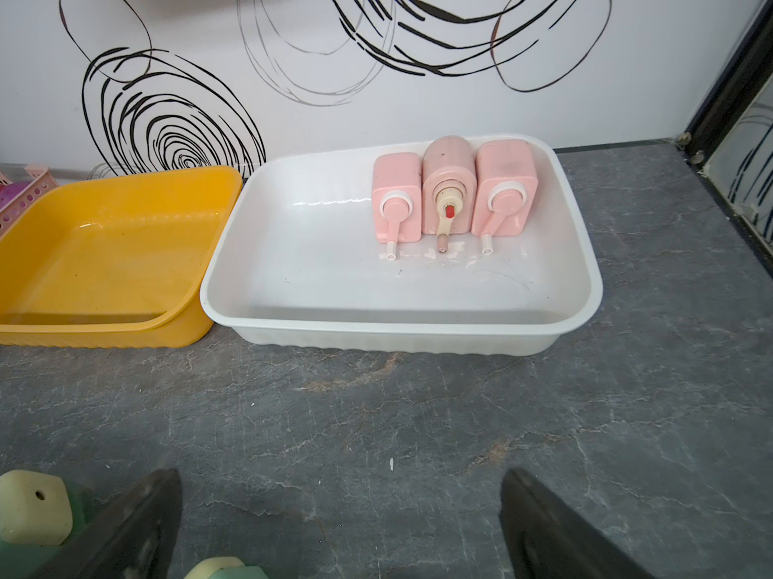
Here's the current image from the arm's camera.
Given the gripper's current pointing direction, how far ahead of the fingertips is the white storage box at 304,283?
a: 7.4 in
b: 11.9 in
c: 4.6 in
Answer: b
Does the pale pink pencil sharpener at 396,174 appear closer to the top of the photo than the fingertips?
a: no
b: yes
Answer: b
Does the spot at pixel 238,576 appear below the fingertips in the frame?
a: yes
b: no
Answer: a
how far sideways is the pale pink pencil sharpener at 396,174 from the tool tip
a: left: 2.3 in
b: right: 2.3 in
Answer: b
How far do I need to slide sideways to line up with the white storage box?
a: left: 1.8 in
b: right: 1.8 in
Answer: a
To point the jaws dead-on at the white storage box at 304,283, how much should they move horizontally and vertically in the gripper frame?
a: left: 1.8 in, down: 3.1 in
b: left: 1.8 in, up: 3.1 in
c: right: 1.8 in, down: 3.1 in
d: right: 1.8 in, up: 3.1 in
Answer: a
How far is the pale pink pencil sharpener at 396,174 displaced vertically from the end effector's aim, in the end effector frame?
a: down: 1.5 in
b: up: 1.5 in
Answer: b
